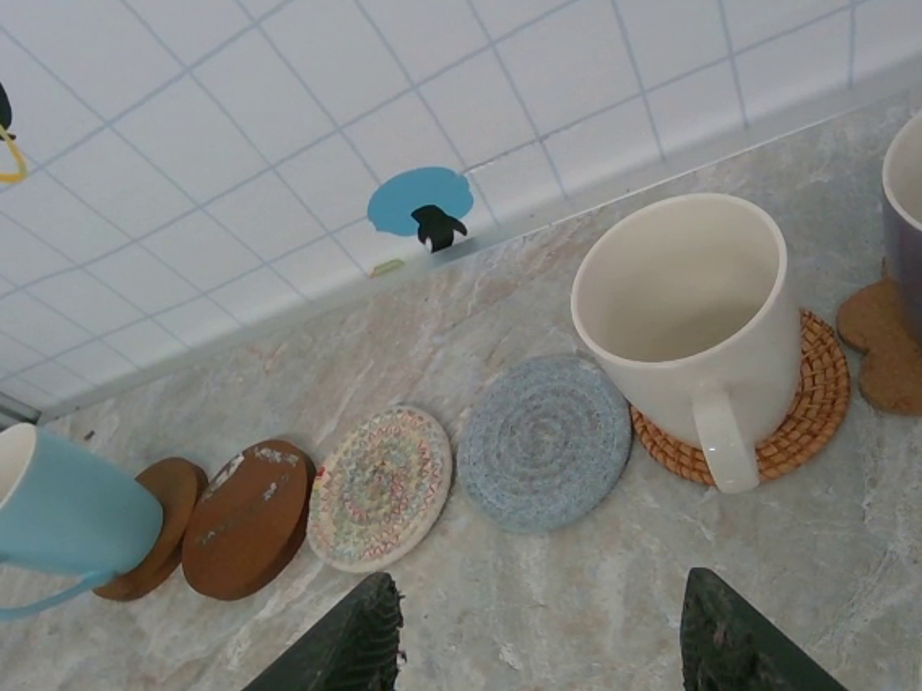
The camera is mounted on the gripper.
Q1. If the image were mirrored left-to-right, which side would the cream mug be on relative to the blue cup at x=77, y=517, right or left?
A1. left

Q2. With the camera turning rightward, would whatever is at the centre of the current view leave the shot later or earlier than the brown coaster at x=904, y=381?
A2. earlier

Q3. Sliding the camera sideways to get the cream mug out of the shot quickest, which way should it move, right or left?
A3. left

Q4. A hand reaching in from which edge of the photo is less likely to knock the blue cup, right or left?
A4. right

